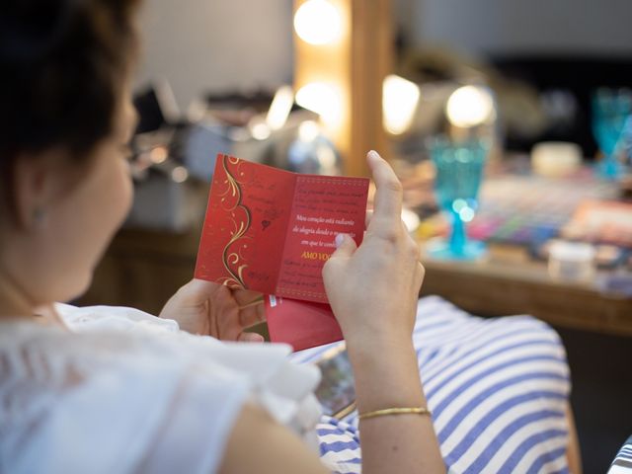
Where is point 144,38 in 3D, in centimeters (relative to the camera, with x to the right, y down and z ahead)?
(-13, -15, 55)

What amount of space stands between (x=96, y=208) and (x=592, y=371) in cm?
143

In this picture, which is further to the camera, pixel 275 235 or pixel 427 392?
pixel 427 392

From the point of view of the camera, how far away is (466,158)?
1534 mm

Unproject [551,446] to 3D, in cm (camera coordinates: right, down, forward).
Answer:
(33, 29, 98)

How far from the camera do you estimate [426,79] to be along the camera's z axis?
3.59 metres

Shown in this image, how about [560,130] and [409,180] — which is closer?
[409,180]

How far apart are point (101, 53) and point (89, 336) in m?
0.21

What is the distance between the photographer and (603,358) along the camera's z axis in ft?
5.42

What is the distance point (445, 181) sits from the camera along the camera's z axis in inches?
61.1

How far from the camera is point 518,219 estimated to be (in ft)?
5.74

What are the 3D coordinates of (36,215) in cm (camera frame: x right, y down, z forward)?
(-20, -1, 49)

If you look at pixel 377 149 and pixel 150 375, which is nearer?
pixel 150 375

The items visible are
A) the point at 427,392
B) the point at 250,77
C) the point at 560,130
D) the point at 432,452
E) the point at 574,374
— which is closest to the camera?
the point at 432,452

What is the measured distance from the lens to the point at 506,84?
4.04 meters

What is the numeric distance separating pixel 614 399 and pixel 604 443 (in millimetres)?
104

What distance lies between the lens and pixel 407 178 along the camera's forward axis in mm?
2182

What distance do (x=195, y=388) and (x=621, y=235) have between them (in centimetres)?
134

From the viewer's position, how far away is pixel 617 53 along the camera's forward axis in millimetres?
4164

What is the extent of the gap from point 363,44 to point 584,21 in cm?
283

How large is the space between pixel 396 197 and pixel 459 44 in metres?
4.01

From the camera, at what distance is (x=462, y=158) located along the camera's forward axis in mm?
1541

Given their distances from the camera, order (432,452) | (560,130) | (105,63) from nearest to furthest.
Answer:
(105,63)
(432,452)
(560,130)
